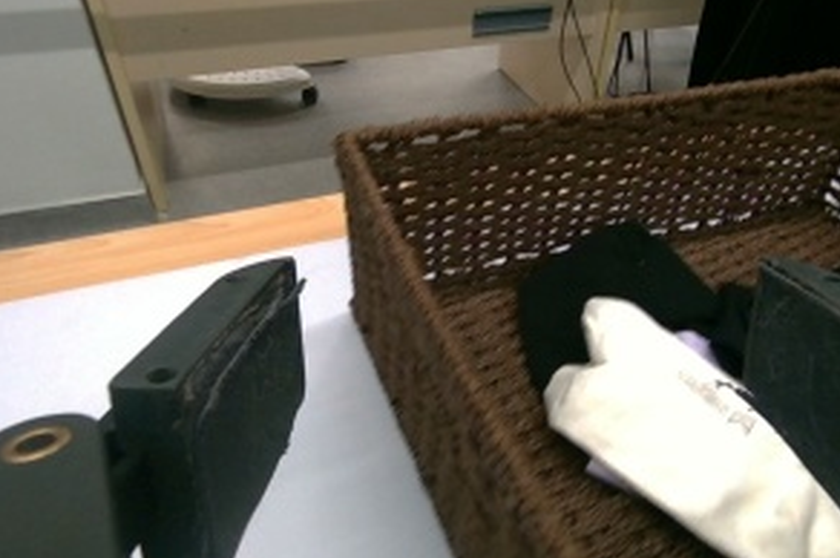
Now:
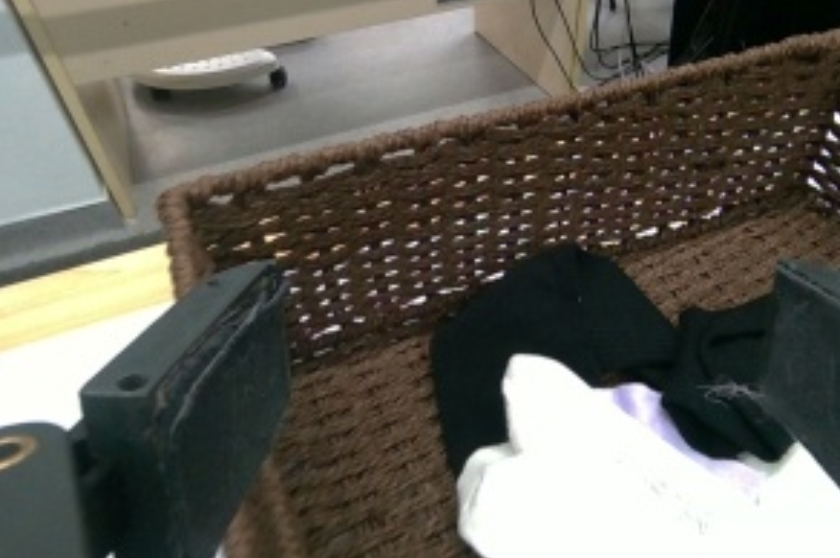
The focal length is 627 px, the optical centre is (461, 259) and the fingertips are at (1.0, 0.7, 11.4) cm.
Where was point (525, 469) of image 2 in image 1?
[607, 379]
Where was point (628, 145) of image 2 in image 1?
[685, 144]
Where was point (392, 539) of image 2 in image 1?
[493, 433]
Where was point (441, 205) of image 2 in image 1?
[535, 176]
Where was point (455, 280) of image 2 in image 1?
[531, 247]
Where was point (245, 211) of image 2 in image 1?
[392, 159]
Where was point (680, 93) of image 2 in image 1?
[732, 105]
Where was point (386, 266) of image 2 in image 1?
[483, 224]
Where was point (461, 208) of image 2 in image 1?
[549, 181]
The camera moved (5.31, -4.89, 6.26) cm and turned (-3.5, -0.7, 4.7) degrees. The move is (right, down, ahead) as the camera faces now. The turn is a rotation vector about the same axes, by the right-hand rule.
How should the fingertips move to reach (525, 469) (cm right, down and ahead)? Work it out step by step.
In image 1: (607, 379)
Lens distortion: small
With the camera's turn undone = (607, 379) rotated by (3.5, 0.7, -4.7) degrees = (621, 327)
Disparity in y = 327 - 469 = -142 px
Pixels from centre = 327 - 259 = 68 px
Depth = (focal length × move down - pixels from centre × move ahead) / disparity = (627 × (-4.89) - 68 × 6.26) / (-142) = (-3066.03 - 425.68) / (-142) = -3491.71 / (-142) = 24.6 cm
Right of the camera = (x - centre x) × depth / focal length = (525 - 461) × 24.6 / 627 = 2.5 cm
Down from the camera = (y - centre y) × depth / focal length = (469 - 259) × 24.6 / 627 = 8.2 cm
Offset = (right, down, depth) - fingertips = (2.5, 8.2, 24.6) - (1.0, 0.7, 11.4) = (1.5, 7.5, 13.2) cm
Between the fingers? no
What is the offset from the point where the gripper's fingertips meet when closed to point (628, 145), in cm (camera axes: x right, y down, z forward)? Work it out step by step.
In image 1: (685, 144)
Lens distortion: small
With the camera's turn undone = (685, 144) rotated by (3.5, 0.7, -4.7) degrees = (685, 85)
Disparity in y = 85 - 145 = -60 px
Pixels from centre = 85 - 259 = -174 px
Depth = (focal length × move down - pixels from centre × move ahead) / disparity = (627 × (-4.89) - (-174) × 6.26) / (-60) = (-3066.03 - (-1089.24)) / (-60) = -1976.79 / (-60) = 32.9 cm
Right of the camera = (x - centre x) × depth / focal length = (628 - 461) × 32.9 / 627 = 8.8 cm
Down from the camera = (y - centre y) × depth / focal length = (145 - 259) × 32.9 / 627 = -6.0 cm
Offset = (right, down, depth) - fingertips = (8.8, -6.0, 32.9) - (1.0, 0.7, 11.4) = (7.8, -6.7, 21.5) cm
Between the fingers? no
